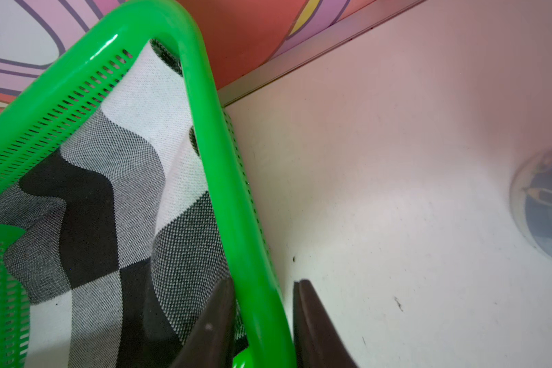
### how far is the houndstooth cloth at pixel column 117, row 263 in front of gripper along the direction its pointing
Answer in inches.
3.2 in

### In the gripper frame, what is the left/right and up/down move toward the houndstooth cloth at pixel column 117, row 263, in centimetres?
13.7 cm left / 7.8 cm down

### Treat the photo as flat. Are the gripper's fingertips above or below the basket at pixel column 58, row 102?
below

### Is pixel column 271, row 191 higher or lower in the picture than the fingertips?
higher

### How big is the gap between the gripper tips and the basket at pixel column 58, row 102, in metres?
0.217 m

